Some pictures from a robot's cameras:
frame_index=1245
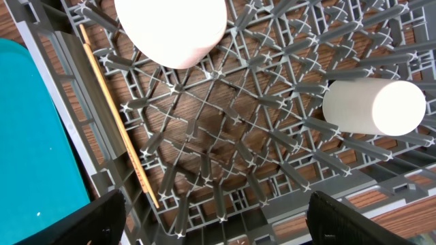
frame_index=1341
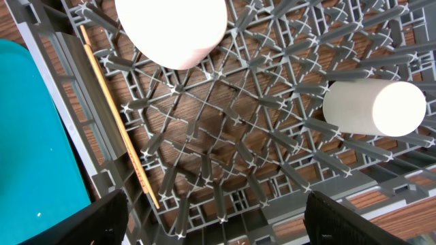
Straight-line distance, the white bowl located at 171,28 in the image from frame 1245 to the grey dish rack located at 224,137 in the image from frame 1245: 17.9 centimeters.
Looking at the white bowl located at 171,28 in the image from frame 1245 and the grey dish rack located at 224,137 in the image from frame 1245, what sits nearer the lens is the white bowl.
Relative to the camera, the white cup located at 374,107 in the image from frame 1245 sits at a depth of 22.3 centimeters.
